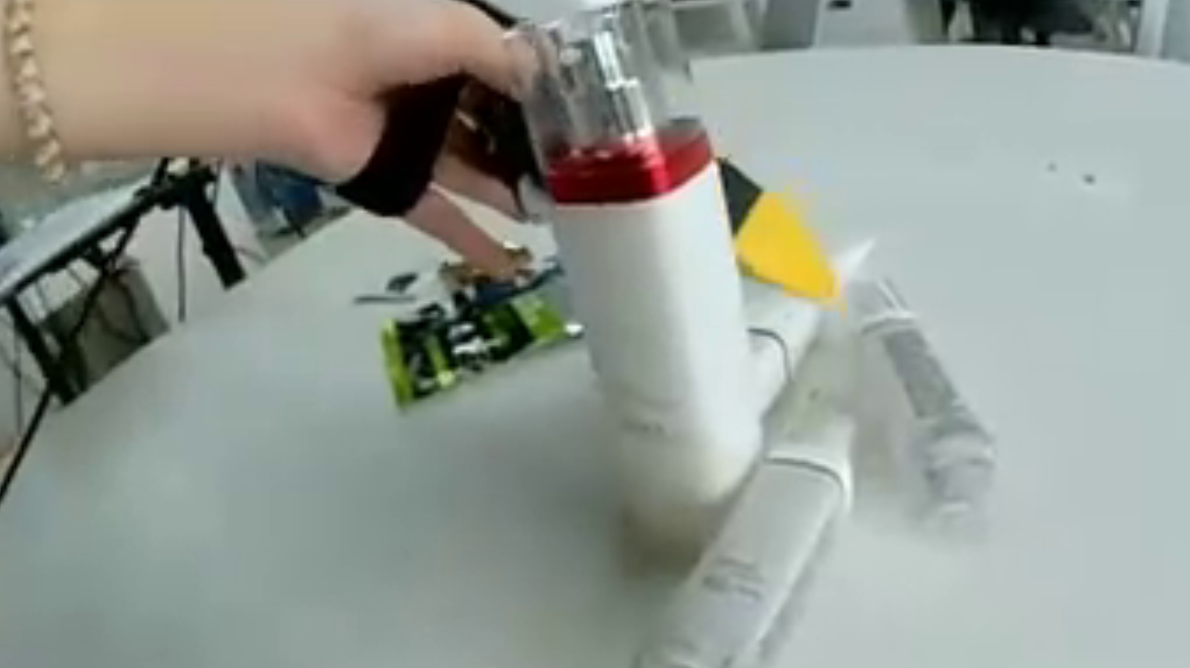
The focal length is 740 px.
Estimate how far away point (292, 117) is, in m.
0.199
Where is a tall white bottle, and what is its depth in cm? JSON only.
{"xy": [624, 155], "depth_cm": 16.8}
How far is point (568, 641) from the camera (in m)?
0.223
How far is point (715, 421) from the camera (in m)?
0.204
